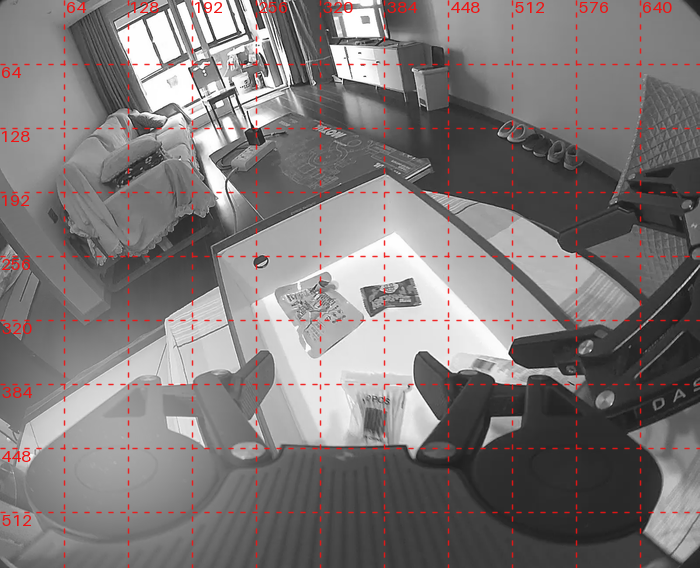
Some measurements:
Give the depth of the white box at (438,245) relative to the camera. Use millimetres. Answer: 369 millimetres
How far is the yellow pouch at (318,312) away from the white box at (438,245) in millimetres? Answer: 166 millimetres
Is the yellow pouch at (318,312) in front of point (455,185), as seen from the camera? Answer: Yes
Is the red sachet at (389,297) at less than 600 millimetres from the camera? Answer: Yes
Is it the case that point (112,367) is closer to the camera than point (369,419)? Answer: No
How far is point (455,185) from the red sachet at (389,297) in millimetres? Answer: 1553 millimetres
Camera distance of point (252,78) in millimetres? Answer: 3904 millimetres
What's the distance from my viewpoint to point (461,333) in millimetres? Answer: 353 millimetres
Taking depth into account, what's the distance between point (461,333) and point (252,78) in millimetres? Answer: 4843 millimetres
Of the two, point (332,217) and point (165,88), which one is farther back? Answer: Point (165,88)
